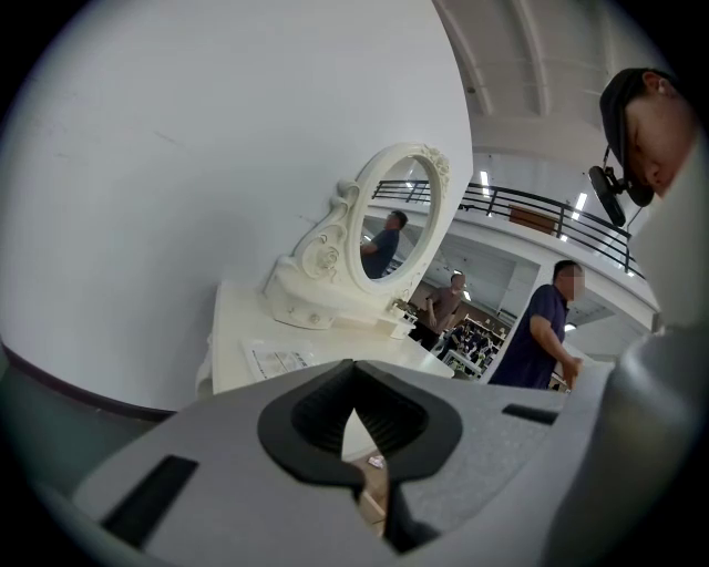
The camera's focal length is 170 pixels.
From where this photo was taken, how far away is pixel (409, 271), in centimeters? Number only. 81.0
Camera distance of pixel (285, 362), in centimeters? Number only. 26.5
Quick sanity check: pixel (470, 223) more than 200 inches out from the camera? No
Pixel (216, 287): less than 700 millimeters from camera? Yes
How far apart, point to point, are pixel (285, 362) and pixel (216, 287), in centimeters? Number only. 28.6
